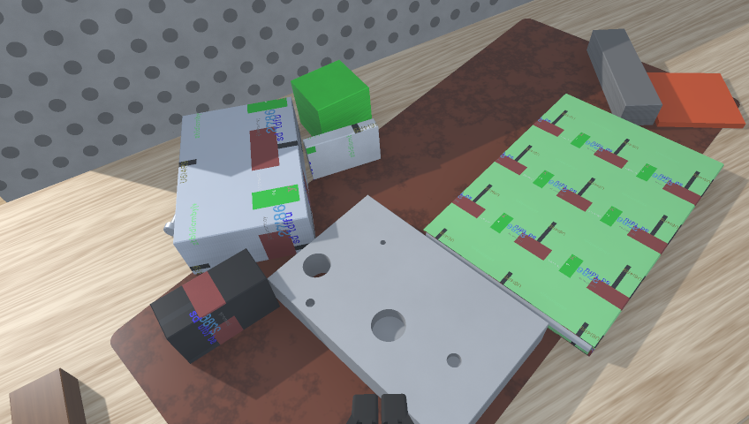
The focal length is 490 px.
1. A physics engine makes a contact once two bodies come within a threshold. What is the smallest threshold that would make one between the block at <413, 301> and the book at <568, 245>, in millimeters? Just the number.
12
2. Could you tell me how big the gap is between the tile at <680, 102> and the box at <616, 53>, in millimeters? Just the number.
4
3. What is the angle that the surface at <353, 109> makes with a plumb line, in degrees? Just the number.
0
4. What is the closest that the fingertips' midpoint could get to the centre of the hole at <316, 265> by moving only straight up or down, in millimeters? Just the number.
182
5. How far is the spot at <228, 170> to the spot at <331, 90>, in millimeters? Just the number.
135
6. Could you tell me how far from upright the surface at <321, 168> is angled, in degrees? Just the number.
0
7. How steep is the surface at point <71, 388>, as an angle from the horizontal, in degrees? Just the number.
90
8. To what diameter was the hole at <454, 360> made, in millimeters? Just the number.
11
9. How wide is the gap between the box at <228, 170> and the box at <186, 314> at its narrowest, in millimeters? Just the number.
17
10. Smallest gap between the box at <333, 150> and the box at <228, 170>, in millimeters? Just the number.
5
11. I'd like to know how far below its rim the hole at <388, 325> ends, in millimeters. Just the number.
13
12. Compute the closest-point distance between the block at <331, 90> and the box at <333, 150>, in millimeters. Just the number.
18
